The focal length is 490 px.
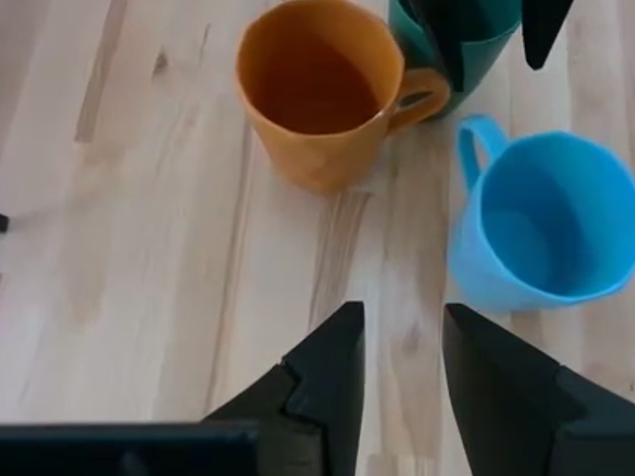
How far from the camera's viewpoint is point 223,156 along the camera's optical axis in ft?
1.136

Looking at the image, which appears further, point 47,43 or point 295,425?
point 47,43

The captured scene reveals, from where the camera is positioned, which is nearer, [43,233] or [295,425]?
[295,425]

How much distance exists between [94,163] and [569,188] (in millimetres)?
307

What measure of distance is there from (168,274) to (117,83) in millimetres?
148

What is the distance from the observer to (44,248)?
0.332m

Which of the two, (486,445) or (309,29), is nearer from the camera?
(486,445)

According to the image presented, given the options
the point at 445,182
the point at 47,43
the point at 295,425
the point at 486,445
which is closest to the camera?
the point at 295,425

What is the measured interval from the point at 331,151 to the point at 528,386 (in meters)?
0.206

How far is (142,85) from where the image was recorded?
14.29 inches

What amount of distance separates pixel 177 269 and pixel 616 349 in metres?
0.290

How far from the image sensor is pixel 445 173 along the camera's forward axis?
0.338 meters

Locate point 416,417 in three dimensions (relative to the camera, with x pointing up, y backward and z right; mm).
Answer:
(-110, -296, 61)

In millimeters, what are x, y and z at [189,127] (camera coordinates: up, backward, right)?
(78, -353, -89)

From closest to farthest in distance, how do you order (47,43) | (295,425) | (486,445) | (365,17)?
(295,425) < (486,445) < (365,17) < (47,43)

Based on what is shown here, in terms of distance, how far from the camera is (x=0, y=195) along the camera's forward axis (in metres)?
0.343

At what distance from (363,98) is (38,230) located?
23.0cm

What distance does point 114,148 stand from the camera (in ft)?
1.148

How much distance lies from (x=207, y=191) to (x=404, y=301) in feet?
0.497

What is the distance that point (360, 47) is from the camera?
284 mm

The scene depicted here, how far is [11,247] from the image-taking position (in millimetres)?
333

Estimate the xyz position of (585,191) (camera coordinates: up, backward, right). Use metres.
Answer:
(0.026, -0.260, 0.150)

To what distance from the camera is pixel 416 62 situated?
274 millimetres
